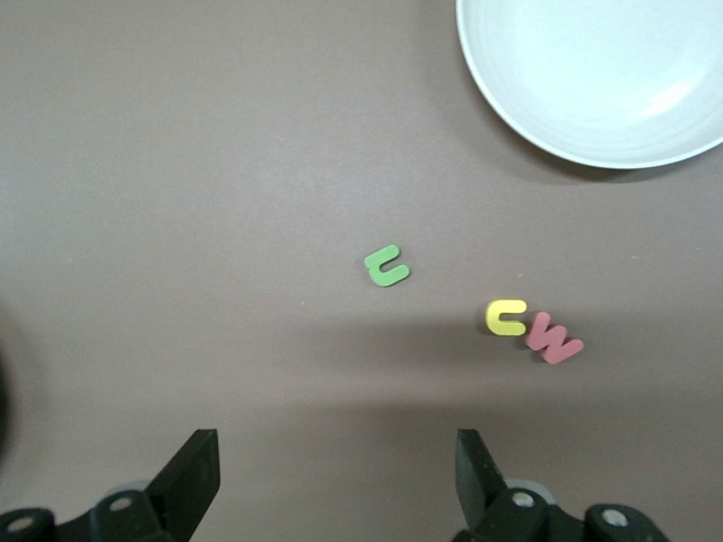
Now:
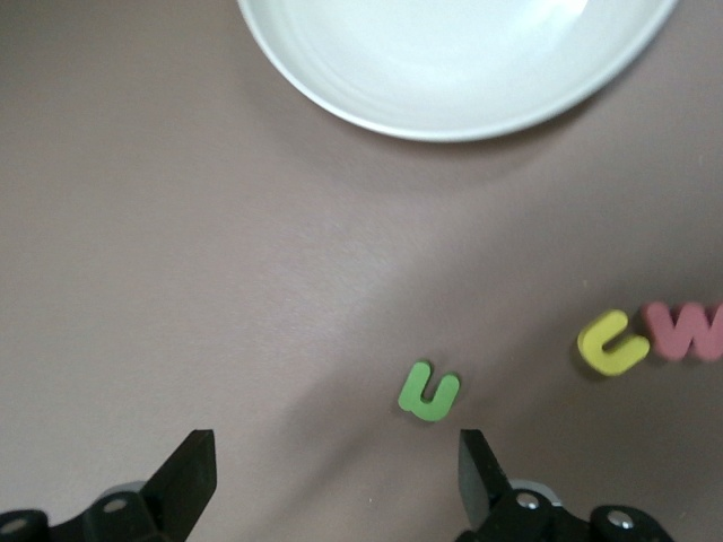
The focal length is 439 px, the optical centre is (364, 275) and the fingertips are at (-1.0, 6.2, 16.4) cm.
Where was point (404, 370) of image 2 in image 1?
[381, 244]
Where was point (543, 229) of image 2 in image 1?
[523, 228]
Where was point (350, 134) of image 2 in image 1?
[463, 81]
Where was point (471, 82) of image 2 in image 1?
[557, 109]
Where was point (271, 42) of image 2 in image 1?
out of view
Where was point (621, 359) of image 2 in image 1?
[504, 328]
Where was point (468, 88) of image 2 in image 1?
[552, 111]
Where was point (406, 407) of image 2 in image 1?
[367, 264]
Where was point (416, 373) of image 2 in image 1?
[387, 250]
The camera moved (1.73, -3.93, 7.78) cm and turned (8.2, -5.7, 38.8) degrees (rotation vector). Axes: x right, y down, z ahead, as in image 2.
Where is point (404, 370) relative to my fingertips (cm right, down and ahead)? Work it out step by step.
Match in image 1: (381, 244)
Lens distortion: small
With the camera's turn undone = (381, 244) rotated by (-8.2, 5.7, -38.8) degrees = (419, 284)
Disparity in y = 284 - 370 = -86 px
Pixels from centre = 284 - 275 = 9 px
Depth = (focal length × move down - pixels from centre × move ahead) / disparity = (439 × (-3.93) - 9 × 7.78) / (-86) = (-1725.27 - 70.02) / (-86) = -1795.29 / (-86) = 20.9 cm
Right of the camera = (x - centre x) × depth / focal length = (404 - 364) × 20.9 / 439 = 1.9 cm
Down from the camera = (y - centre y) × depth / focal length = (370 - 275) × 20.9 / 439 = 4.5 cm
Offset = (right, down, depth) - fingertips = (1.9, 4.5, 20.9) - (-1.0, 6.2, 16.4) = (2.9, -1.7, 4.5) cm
Would closing now pinch that exact spot? no
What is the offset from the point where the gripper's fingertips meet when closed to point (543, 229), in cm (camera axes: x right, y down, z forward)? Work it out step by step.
Match in image 1: (523, 228)
Lens distortion: small
With the camera's turn undone = (523, 228) rotated by (-8.2, 5.7, -38.8) degrees = (521, 181)
Disparity in y = 181 - 229 = -48 px
Pixels from centre = 181 - 275 = -94 px
Depth = (focal length × move down - pixels from centre × move ahead) / disparity = (439 × (-3.93) - (-94) × 7.78) / (-48) = (-1725.27 - (-731.32)) / (-48) = -993.95 / (-48) = 20.7 cm
Right of the camera = (x - centre x) × depth / focal length = (543 - 364) × 20.7 / 439 = 8.4 cm
Down from the camera = (y - centre y) × depth / focal length = (229 - 275) × 20.7 / 439 = -2.2 cm
Offset = (right, down, depth) - fingertips = (8.4, -2.2, 20.7) - (-1.0, 6.2, 16.4) = (9.4, -8.4, 4.3) cm
Would closing now pinch that exact spot? no
